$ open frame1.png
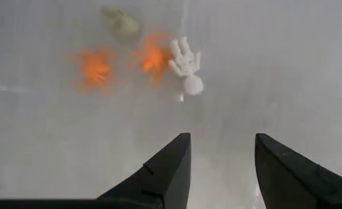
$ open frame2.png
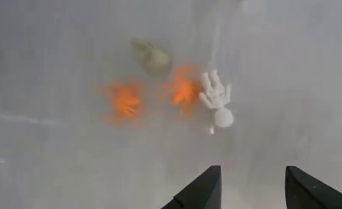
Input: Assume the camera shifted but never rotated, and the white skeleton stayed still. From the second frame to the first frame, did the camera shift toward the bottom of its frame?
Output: yes
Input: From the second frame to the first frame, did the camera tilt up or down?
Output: down
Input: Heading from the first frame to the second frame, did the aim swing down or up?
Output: up
